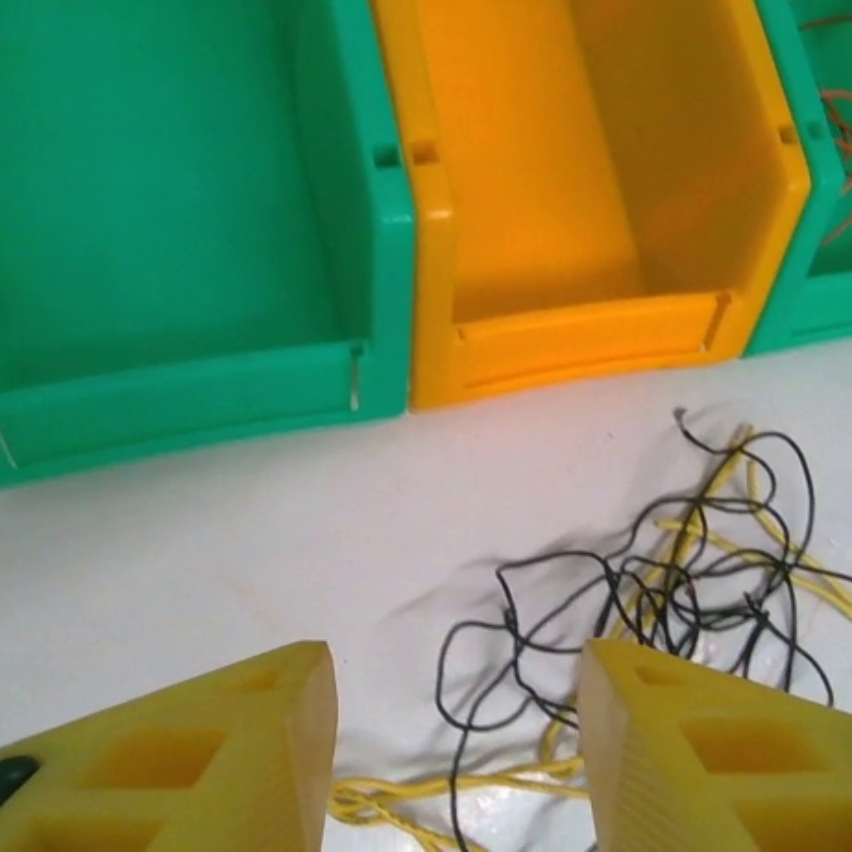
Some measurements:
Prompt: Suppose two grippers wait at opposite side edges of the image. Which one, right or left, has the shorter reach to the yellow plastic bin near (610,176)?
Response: right

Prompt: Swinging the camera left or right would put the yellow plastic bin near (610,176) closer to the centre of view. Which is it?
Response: right

